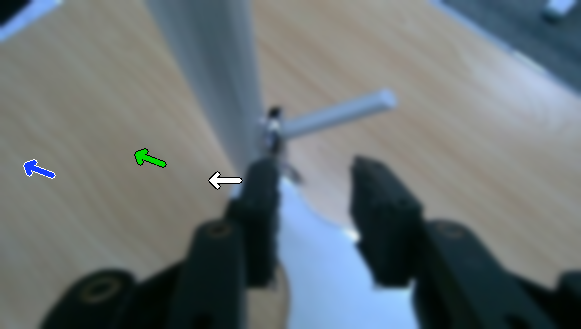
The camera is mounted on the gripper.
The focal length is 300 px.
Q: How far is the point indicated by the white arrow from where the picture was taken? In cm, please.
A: 26.1 centimetres
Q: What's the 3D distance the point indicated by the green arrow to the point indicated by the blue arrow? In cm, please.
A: 10.0 centimetres
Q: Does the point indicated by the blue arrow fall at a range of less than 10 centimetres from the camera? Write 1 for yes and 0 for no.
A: 0
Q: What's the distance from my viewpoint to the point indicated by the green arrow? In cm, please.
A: 27.0 centimetres
